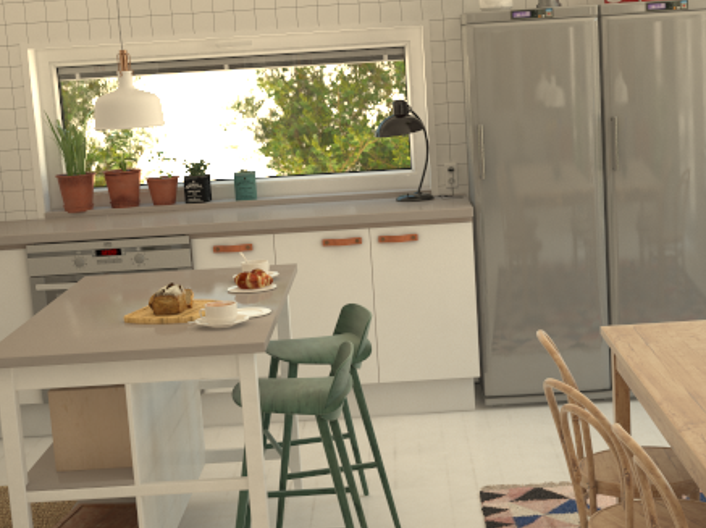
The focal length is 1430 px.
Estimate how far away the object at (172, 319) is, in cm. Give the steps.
Opposite edges: (124, 320), (231, 305)
Real size ≈ 33.7 cm
Size in the image = sqrt((231 - 124)^2 + (320 - 305)^2) = 108 px
Depth = focal length * real size / size in the image = 1430 * 33.7 / 108 = 446.2 cm
